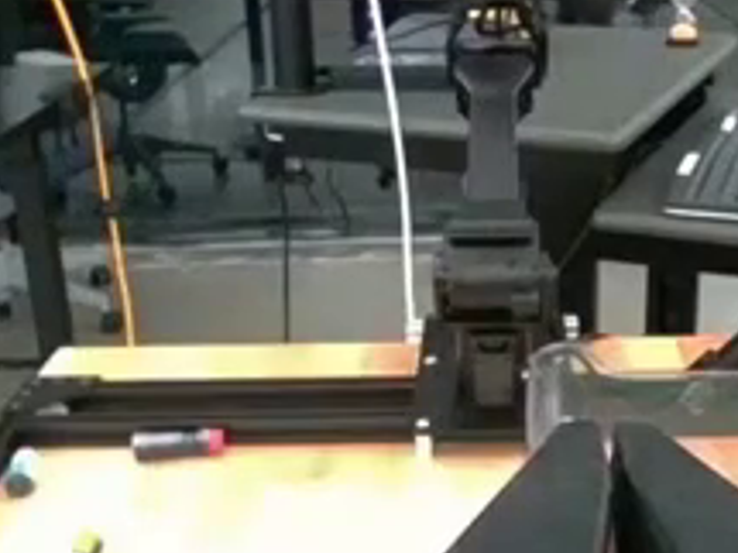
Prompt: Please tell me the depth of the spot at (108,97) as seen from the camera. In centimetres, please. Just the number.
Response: 383.8

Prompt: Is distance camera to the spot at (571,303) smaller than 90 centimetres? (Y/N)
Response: N

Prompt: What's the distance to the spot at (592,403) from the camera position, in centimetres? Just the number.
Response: 81.8

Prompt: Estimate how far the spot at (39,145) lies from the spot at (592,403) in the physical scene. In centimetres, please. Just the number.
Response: 172.1

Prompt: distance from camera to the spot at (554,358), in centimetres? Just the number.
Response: 80.7

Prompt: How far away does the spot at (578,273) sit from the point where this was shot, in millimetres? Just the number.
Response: 1161

